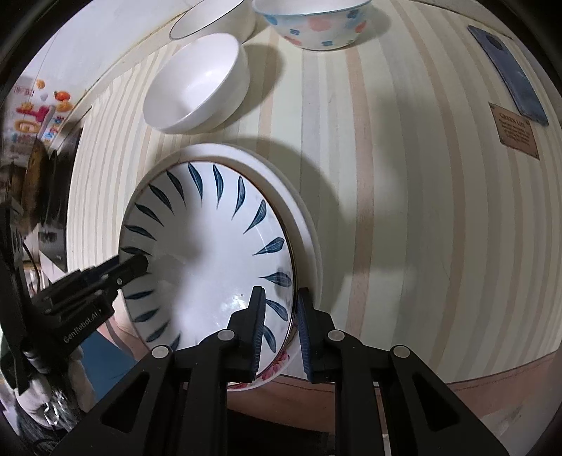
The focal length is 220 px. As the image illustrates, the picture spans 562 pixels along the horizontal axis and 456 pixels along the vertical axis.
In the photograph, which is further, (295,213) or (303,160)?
(303,160)

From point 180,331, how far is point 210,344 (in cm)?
11.6

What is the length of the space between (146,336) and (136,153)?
0.740 feet

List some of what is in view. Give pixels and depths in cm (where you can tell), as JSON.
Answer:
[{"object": "white floral bowl", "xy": [195, 85], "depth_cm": 18.9}, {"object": "dark phone", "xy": [509, 73]}, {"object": "brown label", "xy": [517, 130]}, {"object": "larger white plate", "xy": [305, 231], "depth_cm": 12.1}, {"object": "spotted bowl", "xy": [316, 21]}, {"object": "plain white bowl", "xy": [215, 21]}]

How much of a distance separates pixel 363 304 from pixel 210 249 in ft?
0.397

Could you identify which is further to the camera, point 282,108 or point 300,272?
point 282,108

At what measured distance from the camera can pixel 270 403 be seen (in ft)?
0.562

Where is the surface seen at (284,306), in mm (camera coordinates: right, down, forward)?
(2, 41, 126)

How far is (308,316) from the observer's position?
0.088 meters

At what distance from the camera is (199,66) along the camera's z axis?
167 mm

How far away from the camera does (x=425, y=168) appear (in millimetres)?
131

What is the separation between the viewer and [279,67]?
0.163m

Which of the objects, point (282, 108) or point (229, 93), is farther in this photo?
point (282, 108)

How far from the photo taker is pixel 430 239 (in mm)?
132

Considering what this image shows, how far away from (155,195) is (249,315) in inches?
5.12

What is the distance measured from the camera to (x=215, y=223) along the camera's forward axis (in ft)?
0.490

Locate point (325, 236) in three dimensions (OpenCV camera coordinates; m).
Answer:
(0.032, -0.002, 0.157)

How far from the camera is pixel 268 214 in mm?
125
